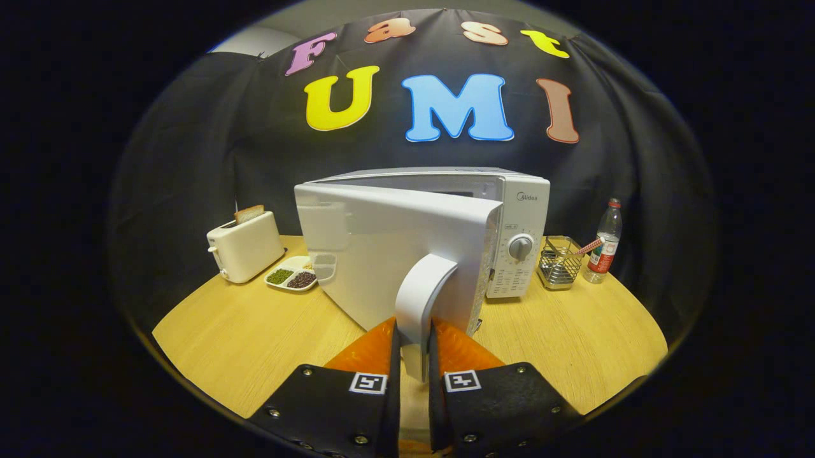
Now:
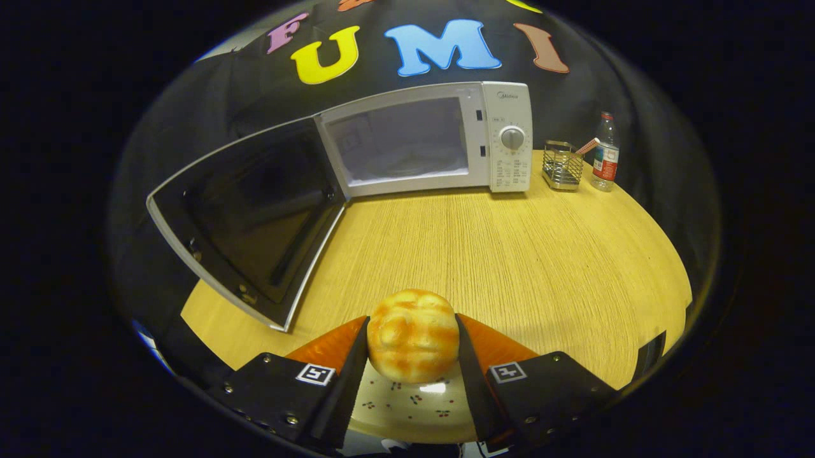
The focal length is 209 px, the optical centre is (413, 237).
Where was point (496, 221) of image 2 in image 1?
[490, 329]
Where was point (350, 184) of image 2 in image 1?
hidden
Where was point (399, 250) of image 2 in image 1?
hidden
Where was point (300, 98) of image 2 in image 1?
[304, 141]
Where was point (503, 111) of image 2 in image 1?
[519, 216]
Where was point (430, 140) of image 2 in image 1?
hidden
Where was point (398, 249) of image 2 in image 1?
hidden
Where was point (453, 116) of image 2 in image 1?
hidden
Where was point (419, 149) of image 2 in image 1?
hidden
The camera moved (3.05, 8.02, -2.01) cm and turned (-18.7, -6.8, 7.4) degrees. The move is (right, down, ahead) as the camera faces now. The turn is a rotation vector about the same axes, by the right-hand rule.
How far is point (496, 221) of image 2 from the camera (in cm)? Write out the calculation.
Same point in image 1: (490, 329)
Lens distortion: too large to triangulate
Depth ≈ 31.5 cm
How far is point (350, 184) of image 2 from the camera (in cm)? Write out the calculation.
Same point in image 1: hidden, so can't triangulate
Depth ≈ 41.4 cm
